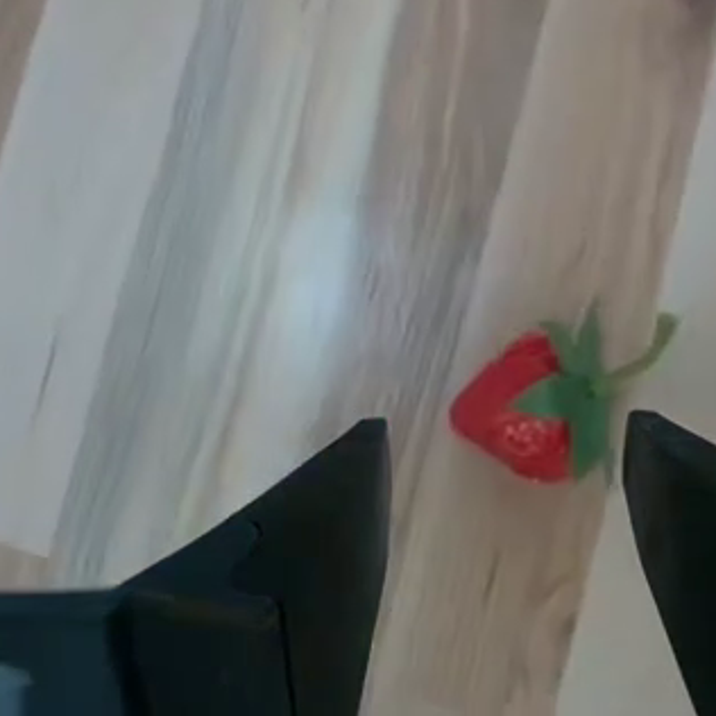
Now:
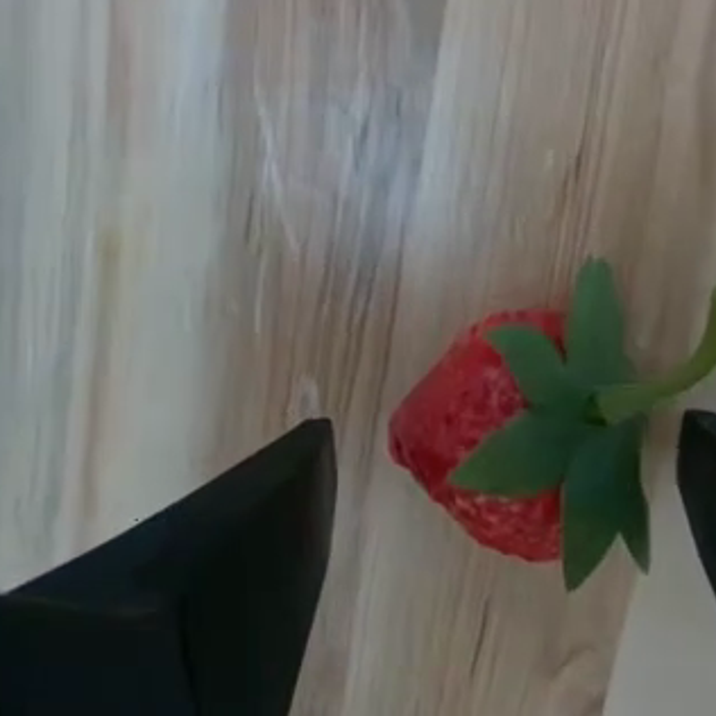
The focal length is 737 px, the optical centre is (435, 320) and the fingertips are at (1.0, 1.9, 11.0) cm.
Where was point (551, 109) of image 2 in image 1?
[565, 224]
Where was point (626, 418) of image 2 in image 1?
[605, 395]
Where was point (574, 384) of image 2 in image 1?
[573, 375]
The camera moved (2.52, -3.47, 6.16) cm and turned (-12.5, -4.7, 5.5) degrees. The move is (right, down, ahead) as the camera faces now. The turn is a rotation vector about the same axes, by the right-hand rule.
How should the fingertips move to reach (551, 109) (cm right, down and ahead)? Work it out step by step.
Same point in image 1: (565, 224)
Lens distortion: small
Without the rotation = (565, 224) rotated by (12.5, 4.7, -5.5) degrees = (619, 33)
Disparity in y = 33 - 109 = -76 px
Pixels from centre = 33 - 320 = -287 px
Depth = (focal length * move down - pixels from centre * move ahead) / disparity = (737 * (-3.47) - (-287) * 6.16) / (-76) = (-2557.39 - (-1767.92)) / (-76) = -789.47 / (-76) = 10.4 cm
Right of the camera = (x - centre x) * depth / focal length = (551 - 435) * 10.4 / 737 = 1.6 cm
Down from the camera = (y - centre y) * depth / focal length = (109 - 320) * 10.4 / 737 = -3.0 cm
From the fingertips = (right, down, depth) - fingertips = (1.6, -3.0, 10.4) - (1.0, 1.9, 11.0) = (0.6, -4.9, -0.6) cm
Between the fingers? no
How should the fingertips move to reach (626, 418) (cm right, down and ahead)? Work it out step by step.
Same point in image 1: (605, 395)
Lens distortion: small
Without the rotation = (605, 395) rotated by (12.5, 4.7, -5.5) degrees = (670, 213)
Disparity in y = 213 - 418 = -205 px
Pixels from centre = 213 - 320 = -107 px
Depth = (focal length * move down - pixels from centre * move ahead) / disparity = (737 * (-3.47) - (-107) * 6.16) / (-205) = (-2557.39 - (-659.12)) / (-205) = -1898.27 / (-205) = 9.3 cm
Right of the camera = (x - centre x) * depth / focal length = (626 - 435) * 9.3 / 737 = 2.4 cm
Down from the camera = (y - centre y) * depth / focal length = (418 - 320) * 9.3 / 737 = 1.2 cm
From the fingertips = (right, down, depth) - fingertips = (2.4, 1.2, 9.3) - (1.0, 1.9, 11.0) = (1.4, -0.7, -1.7) cm
Between the fingers? maybe
